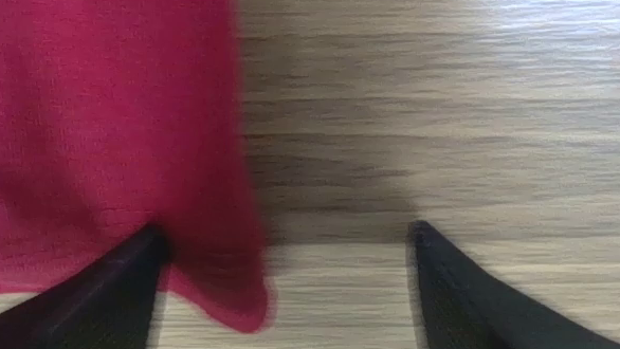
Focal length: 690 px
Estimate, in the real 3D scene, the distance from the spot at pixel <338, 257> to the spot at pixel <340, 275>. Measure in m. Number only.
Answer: 0.006
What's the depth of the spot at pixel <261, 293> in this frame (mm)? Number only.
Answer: 160
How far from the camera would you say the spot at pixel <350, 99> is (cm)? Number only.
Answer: 13.3
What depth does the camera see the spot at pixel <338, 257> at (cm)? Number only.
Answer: 15.9
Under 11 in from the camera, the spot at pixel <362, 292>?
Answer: yes
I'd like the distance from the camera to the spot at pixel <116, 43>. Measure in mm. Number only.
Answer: 121
